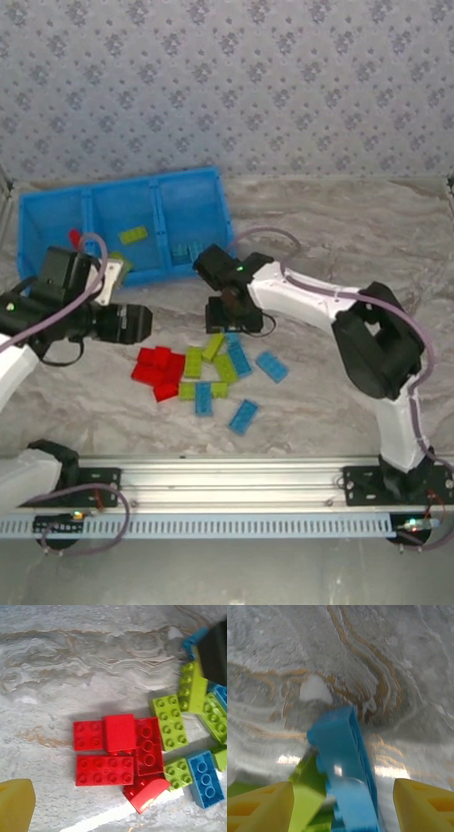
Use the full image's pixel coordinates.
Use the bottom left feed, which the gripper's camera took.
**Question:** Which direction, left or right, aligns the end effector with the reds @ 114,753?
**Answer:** left

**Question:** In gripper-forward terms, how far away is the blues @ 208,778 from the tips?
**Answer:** roughly 0.156 meters

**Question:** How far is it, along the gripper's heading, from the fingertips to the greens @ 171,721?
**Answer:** roughly 0.179 meters

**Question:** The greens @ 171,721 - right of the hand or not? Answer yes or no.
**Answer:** yes

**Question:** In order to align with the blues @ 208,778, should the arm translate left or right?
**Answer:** right

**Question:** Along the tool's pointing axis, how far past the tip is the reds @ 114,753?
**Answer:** roughly 0.143 meters

